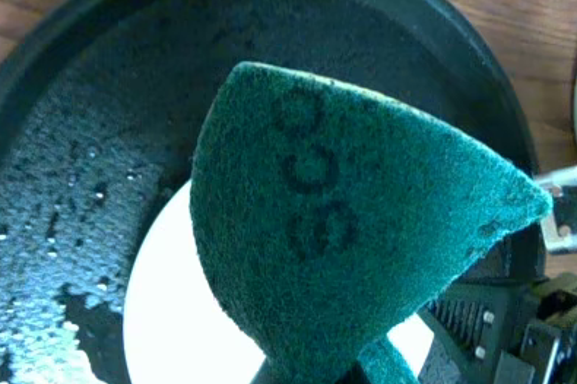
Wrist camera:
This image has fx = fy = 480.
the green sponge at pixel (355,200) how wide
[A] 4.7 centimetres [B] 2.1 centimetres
[A] 4.7 centimetres

